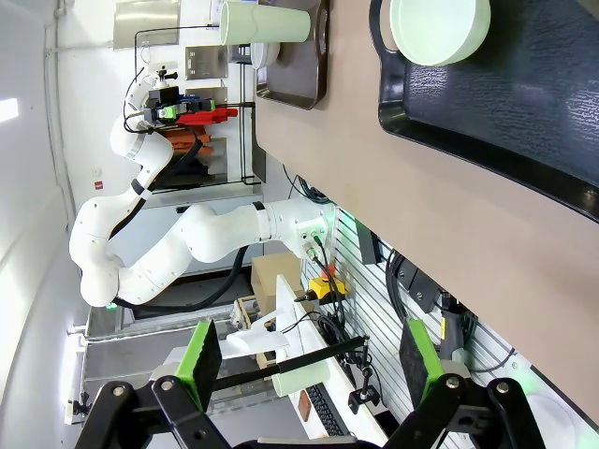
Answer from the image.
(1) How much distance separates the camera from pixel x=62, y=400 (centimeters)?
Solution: 236.3 cm
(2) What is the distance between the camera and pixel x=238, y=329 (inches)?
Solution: 135.8 in
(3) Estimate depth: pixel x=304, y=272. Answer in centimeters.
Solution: 117.6 cm
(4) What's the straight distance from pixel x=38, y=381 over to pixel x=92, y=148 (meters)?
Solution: 3.073 m
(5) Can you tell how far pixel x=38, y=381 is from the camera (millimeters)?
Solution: 2081 mm
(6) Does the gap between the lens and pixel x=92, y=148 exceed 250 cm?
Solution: Yes
